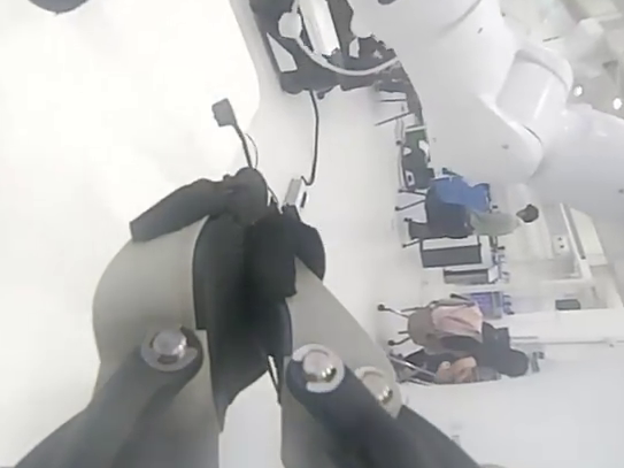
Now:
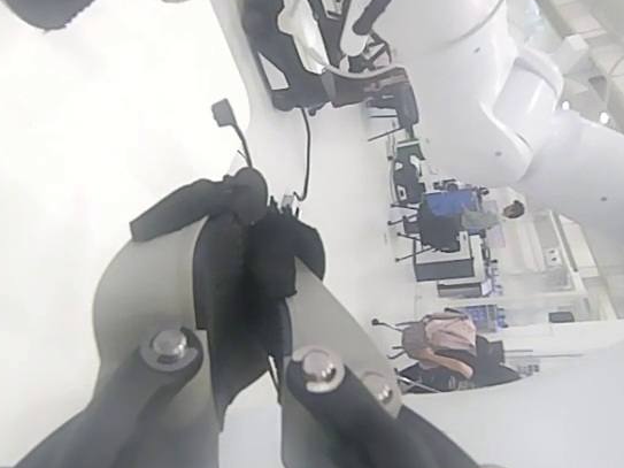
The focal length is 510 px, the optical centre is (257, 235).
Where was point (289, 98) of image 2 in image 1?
[297, 81]
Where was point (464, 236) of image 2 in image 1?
[473, 230]
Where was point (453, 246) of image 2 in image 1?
[460, 233]
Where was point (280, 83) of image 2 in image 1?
[289, 65]
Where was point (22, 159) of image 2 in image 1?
[24, 139]
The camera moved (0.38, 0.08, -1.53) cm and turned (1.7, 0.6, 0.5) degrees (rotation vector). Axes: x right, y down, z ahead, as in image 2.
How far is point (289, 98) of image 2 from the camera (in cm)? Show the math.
In image 1: (297, 81)
Lens distortion: small
Corrected for the turn = (297, 81) rotated by (-1.7, -0.6, -0.5) degrees = (290, 97)
Parallax in x = 290 - 289 = 1 px, too small to triangulate
Estimated depth ~ 272.9 cm
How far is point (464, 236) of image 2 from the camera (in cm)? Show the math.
In image 1: (473, 230)
Lens distortion: small
Corrected for the turn = (473, 230) rotated by (-1.7, -0.6, -0.5) degrees = (467, 243)
Parallax in y = 243 - 236 = 7 px, too small to triangulate
Estimated depth ~ 492.1 cm
